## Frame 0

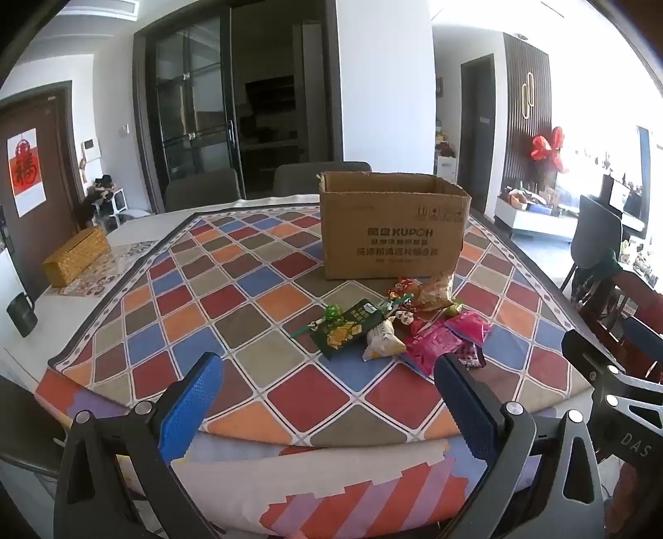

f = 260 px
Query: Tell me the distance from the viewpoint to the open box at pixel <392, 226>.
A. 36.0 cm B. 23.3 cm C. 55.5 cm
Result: A
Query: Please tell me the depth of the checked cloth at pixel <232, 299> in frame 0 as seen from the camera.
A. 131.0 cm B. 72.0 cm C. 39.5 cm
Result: C
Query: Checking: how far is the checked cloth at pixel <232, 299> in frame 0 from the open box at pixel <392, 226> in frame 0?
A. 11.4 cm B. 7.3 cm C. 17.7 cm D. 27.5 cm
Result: D
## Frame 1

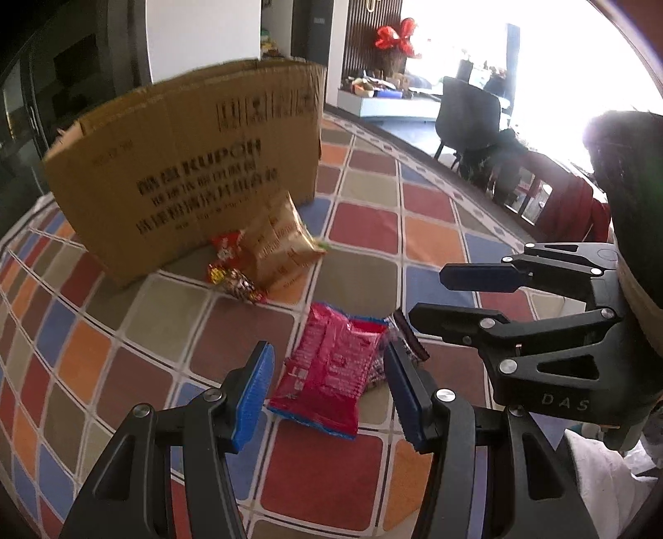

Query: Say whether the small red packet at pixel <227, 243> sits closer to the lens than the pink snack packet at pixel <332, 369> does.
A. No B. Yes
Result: A
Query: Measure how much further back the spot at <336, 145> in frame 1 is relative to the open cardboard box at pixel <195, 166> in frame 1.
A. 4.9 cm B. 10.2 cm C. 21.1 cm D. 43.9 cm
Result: C
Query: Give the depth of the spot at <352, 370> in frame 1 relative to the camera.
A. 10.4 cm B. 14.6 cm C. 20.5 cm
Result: B
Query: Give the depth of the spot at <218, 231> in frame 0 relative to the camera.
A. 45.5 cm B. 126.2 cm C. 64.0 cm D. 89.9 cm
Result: C
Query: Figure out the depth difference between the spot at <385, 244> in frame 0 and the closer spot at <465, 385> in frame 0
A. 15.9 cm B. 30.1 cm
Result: B
